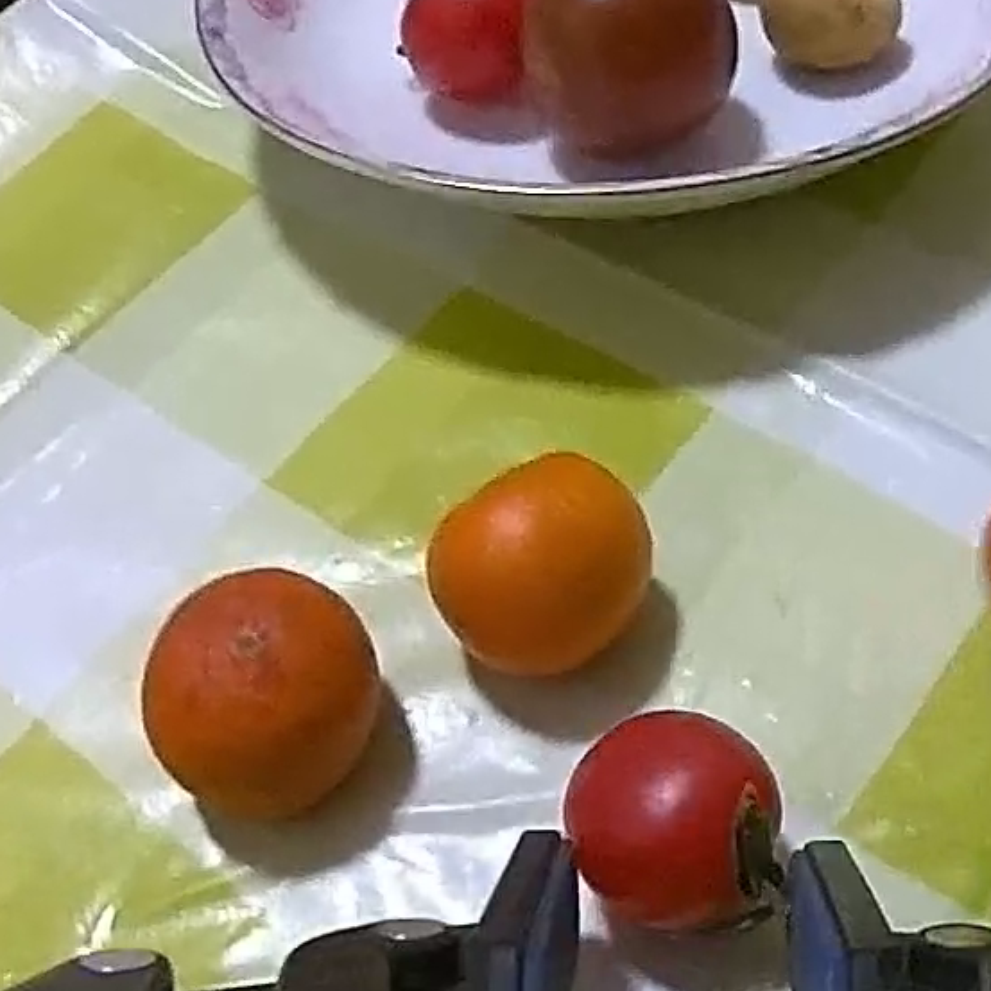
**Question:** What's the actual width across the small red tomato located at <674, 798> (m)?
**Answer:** around 0.025 metres

